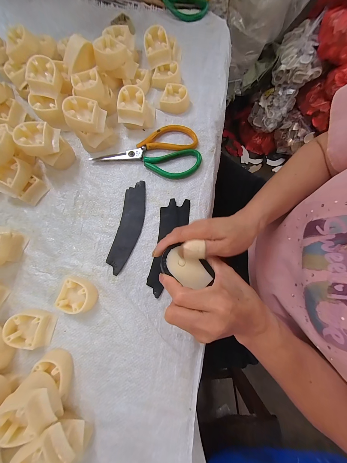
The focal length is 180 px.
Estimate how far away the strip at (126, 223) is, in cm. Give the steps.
Endpoints: (143, 181), (115, 275)
Real size ≈ 16.6 cm
Size in pixels = √((143 - 115)² + (275 - 181)²) = 98 px
Depth = focal length · real size / size in pixels = 180 · 16.6 / 98 = 30.5 cm
